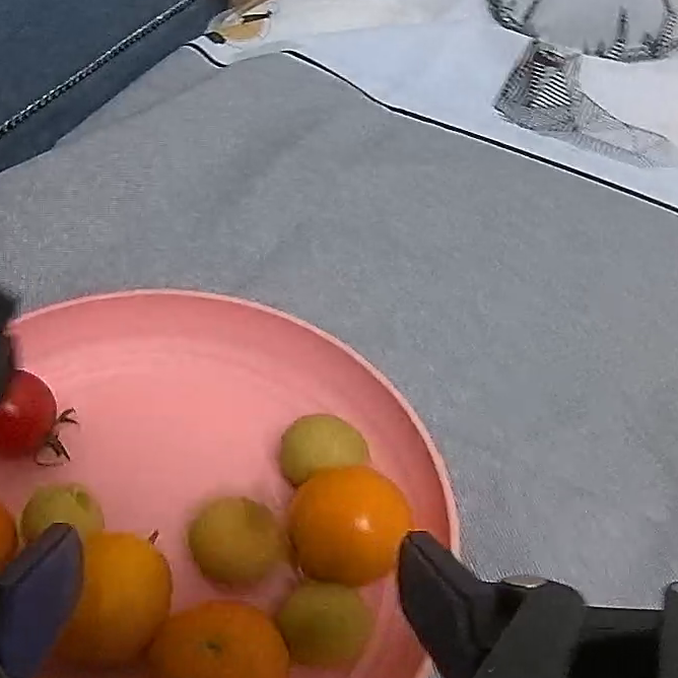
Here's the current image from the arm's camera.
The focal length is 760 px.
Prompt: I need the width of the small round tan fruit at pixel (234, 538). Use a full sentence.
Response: A gripper closing on the small round tan fruit at pixel (234, 538) needs an opening of about 2.9 centimeters.

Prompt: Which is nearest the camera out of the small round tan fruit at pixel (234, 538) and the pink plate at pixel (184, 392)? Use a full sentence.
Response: Of the small round tan fruit at pixel (234, 538) and the pink plate at pixel (184, 392), the lower depth value goes to the small round tan fruit.

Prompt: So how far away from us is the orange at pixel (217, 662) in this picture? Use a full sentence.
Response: Seen from the camera, the orange at pixel (217, 662) lies at a depth of 18.9 centimeters.

